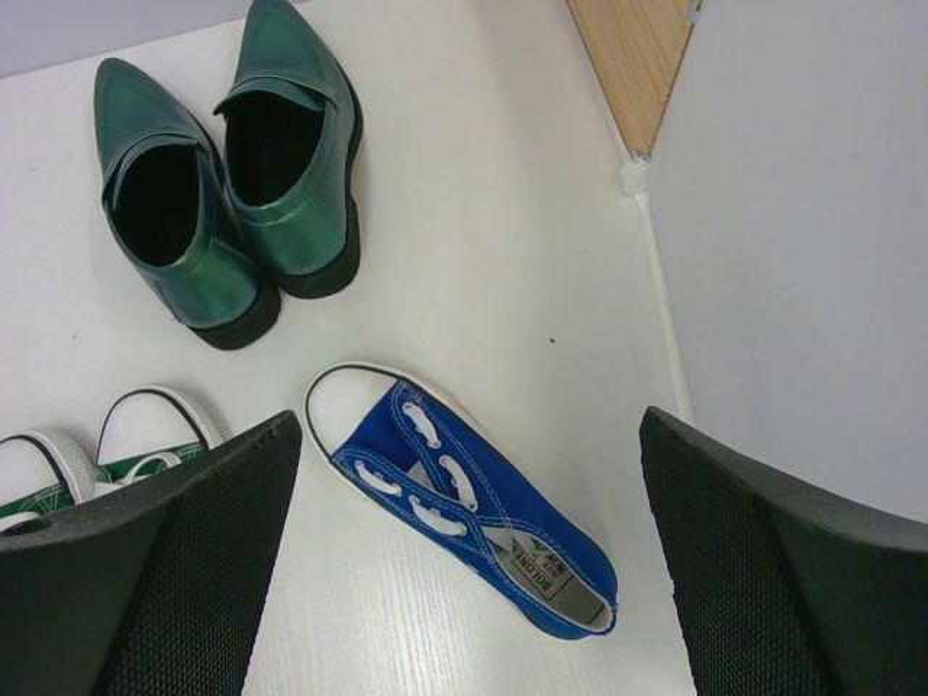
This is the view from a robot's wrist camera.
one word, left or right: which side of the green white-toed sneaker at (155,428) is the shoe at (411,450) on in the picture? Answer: right
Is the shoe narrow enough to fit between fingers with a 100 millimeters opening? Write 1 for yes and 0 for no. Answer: 1
